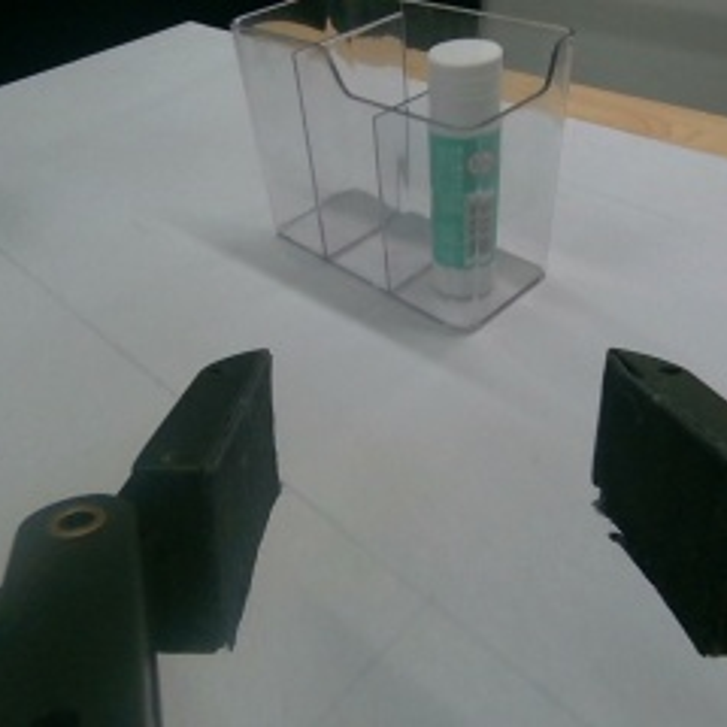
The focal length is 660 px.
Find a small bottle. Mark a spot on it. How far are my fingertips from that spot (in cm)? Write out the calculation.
Where the fingertips would meet: pixel (429, 401), depth ≈ 11.2 cm
Small bottle: pixel (464, 62), depth ≈ 21.5 cm
Ahead = object depth - fingertip depth = 21.5 - 11.2 = 10.3 cm
Right of the fingertips ≈ 2.0 cm
Down from the fingertips ≈ -10.5 cm
Distance = √(ahead² + right² + down²) = √(10.3² + 2.0² + (-10.5)²) = 14.8 cm
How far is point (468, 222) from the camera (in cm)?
23.3
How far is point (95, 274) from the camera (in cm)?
32.3
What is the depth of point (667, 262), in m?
0.292
